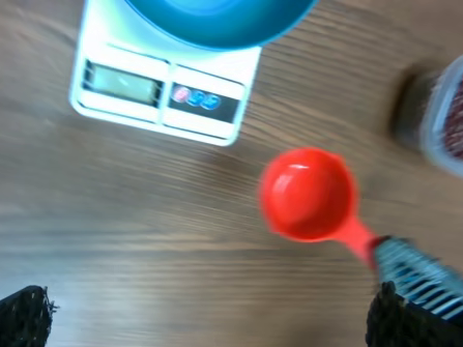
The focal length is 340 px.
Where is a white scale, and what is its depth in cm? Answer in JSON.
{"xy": [156, 84], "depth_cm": 29.6}
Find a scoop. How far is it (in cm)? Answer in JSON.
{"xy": [309, 195], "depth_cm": 24.7}
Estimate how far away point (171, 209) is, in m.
0.350
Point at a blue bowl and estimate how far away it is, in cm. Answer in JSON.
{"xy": [219, 25], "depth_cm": 27.5}
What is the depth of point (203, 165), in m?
0.348
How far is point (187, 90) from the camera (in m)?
0.305
